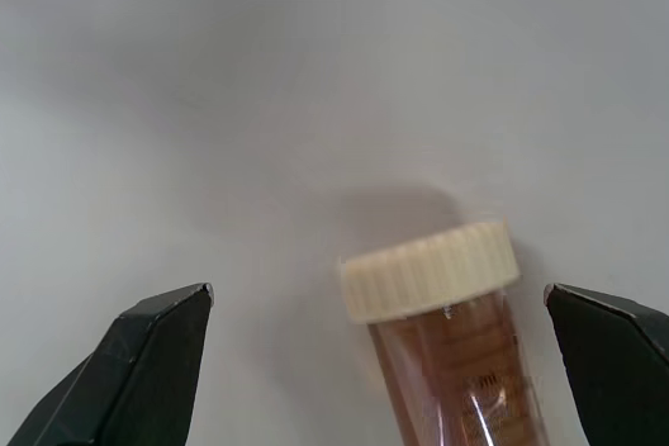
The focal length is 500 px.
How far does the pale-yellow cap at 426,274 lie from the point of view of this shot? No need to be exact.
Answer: 10cm from the camera.
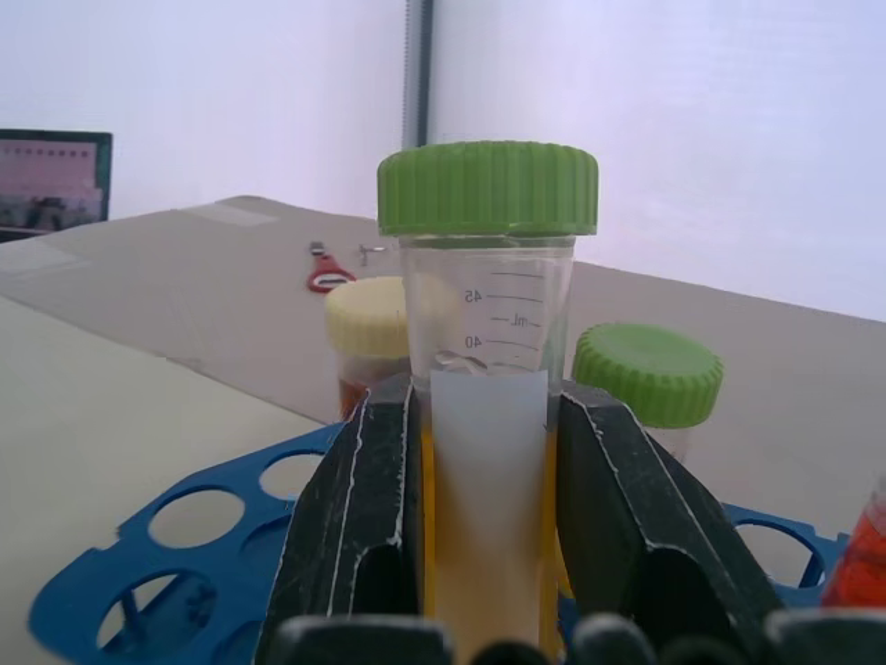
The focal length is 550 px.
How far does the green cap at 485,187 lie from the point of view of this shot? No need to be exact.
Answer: 7cm from the camera.
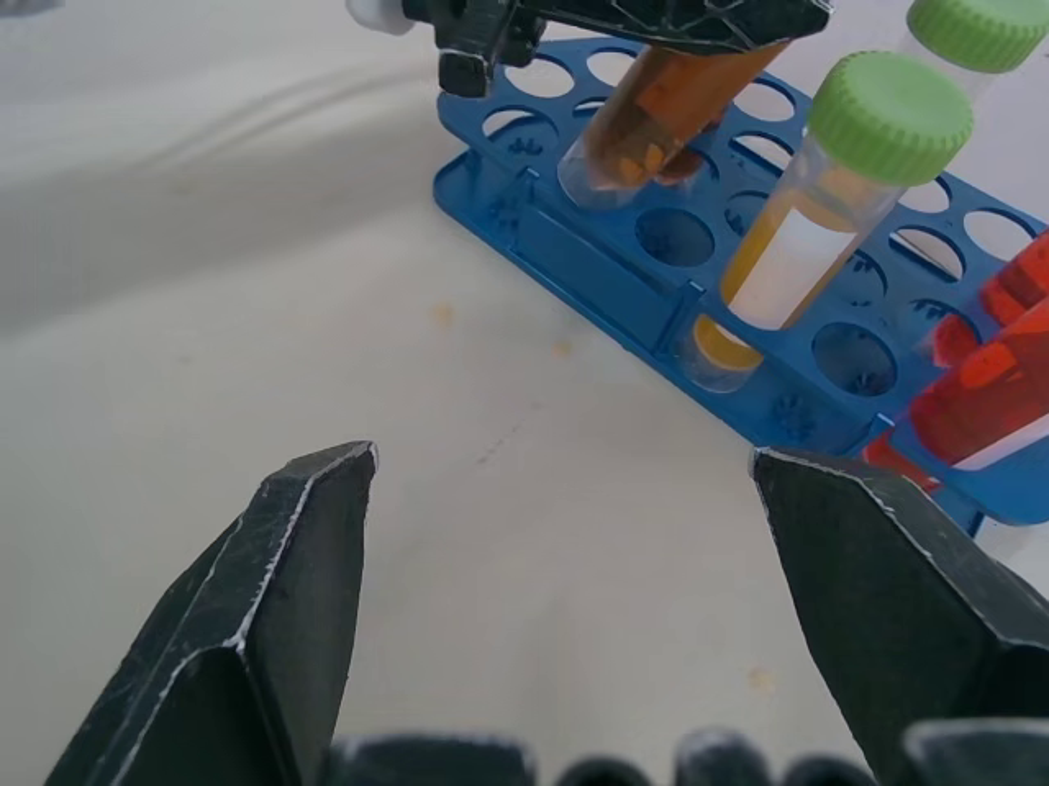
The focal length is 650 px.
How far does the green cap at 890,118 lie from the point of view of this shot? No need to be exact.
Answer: 14cm from the camera.
